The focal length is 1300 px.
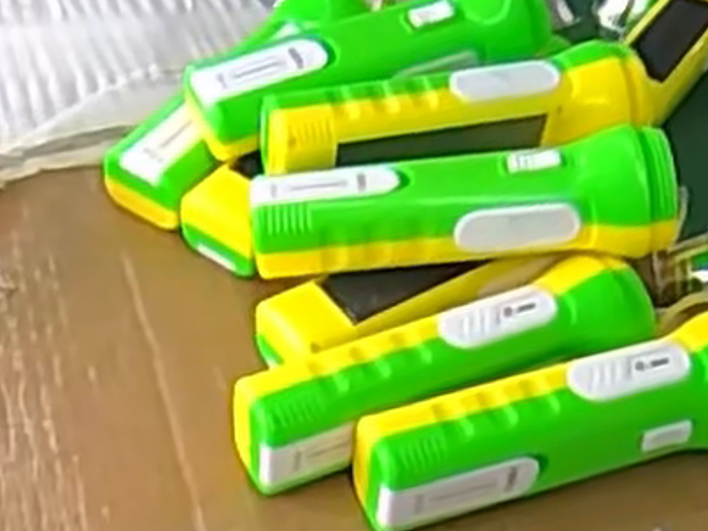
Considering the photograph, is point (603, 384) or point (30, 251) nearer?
point (603, 384)

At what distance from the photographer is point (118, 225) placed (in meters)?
0.550

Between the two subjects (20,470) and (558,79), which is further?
(558,79)

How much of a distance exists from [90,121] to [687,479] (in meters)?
0.299

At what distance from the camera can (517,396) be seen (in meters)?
0.441

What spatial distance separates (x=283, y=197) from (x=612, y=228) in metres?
0.122

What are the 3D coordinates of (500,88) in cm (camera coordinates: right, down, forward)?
(5.8, -7.0, 51.5)

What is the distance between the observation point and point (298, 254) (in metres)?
0.482

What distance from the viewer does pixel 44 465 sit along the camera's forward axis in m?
0.459

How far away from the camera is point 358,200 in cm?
47.9

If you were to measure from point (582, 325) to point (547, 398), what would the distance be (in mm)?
39

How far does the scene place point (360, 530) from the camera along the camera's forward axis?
448 millimetres

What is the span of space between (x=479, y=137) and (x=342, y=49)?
6.8 centimetres

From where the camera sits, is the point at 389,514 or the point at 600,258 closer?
the point at 389,514

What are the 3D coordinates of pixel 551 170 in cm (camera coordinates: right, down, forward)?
(7.2, -3.5, 47.2)

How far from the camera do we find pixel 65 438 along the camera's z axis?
1.551 feet

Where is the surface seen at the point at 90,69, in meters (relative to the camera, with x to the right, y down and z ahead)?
(-0.127, -0.094, 0.623)

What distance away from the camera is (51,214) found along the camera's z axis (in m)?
0.550

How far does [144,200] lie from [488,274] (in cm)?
15.1

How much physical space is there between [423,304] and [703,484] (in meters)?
0.120

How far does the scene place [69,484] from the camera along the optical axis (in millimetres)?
454
